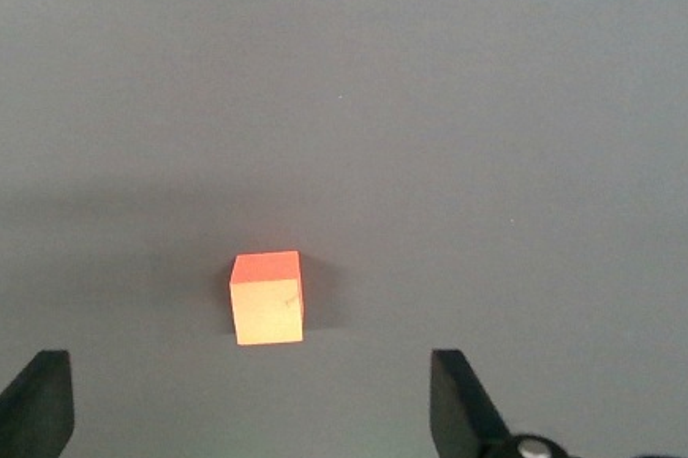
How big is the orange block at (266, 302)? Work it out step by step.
Physical size ≈ 8.4 cm
Opposite edges: (263, 253), (270, 343)
Size in the image = √((270 − 263)² + (343 − 253)²) = 90 px
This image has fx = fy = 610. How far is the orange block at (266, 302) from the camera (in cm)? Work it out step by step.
Depth = focal length × physical size / size in the image = 610 × 8.4 / 90 = 56.9 cm
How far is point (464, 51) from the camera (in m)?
0.543
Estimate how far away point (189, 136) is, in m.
0.574
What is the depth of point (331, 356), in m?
0.628
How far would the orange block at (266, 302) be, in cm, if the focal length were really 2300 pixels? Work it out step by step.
Depth = focal length × physical size / size in the image = 2300 × 8.4 / 90 = 214.7 cm
